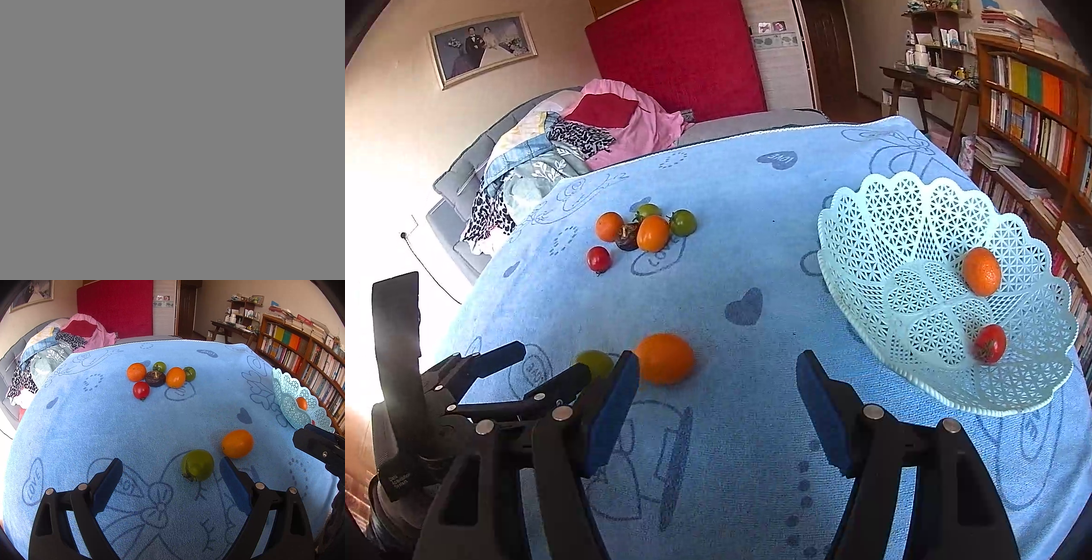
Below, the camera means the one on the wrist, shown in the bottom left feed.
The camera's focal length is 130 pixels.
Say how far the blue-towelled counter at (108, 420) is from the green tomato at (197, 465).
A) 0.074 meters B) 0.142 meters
B)
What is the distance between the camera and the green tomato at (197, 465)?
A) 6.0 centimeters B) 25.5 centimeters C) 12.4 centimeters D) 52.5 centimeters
C)
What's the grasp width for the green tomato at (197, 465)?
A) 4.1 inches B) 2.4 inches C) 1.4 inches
C)
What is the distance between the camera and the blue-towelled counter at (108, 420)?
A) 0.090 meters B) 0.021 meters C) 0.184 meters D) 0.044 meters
C)
